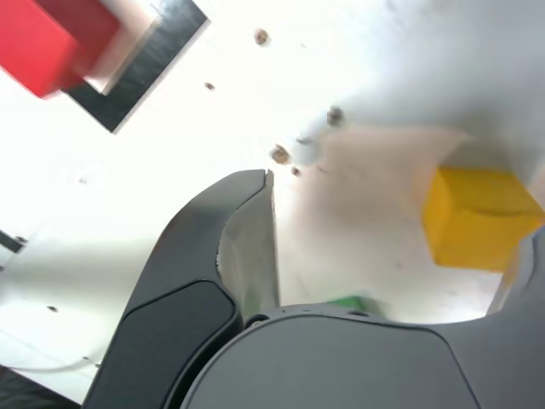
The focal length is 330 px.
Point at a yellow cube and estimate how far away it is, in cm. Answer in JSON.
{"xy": [477, 217], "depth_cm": 15.6}
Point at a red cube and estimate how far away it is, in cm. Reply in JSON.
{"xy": [47, 38], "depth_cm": 13.8}
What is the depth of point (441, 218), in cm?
17.4
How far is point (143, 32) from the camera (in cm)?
17.0
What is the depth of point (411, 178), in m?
0.194
